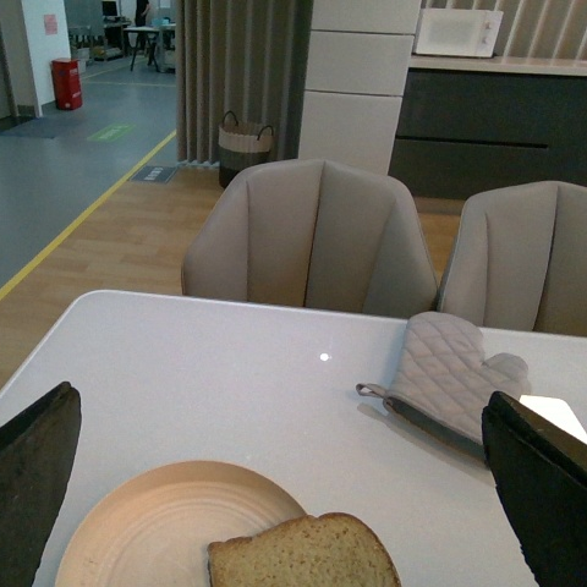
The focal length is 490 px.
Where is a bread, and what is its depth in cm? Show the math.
Position in the image: (307, 554)
Endpoints: (208, 549), (385, 549)
Span in pixels = 385 - 208 = 177 px
True span ~ 14.7 cm
Distance = focal length * true span / span in pixels = 490 * 14.7 / 177 = 40.7 cm
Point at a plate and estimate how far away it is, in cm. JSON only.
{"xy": [151, 520], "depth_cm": 45.7}
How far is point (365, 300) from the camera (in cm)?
91.2
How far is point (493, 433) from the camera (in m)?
0.10
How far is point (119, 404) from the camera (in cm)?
60.2
